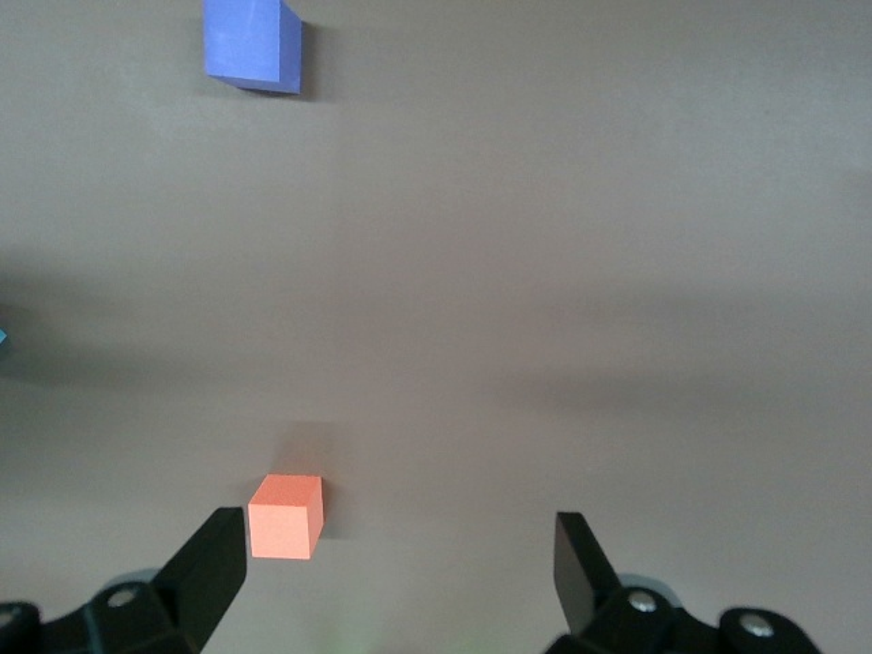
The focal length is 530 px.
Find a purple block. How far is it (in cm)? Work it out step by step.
Pixel: (250, 42)
Edges: (203, 47), (303, 47)
Span in the image = 303 - 203 = 100 px
True span ≈ 8.0 cm
Depth = focal length * true span / span in the image = 530 * 8.0 / 100 = 42.4 cm
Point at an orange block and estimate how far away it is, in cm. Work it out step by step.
Pixel: (286, 518)
Edges: (286, 474), (286, 559)
Span in the image = 559 - 474 = 85 px
True span ≈ 8.6 cm
Depth = focal length * true span / span in the image = 530 * 8.6 / 85 = 53.6 cm
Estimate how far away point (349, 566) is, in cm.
61.6
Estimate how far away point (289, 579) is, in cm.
62.4
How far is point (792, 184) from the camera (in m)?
0.487
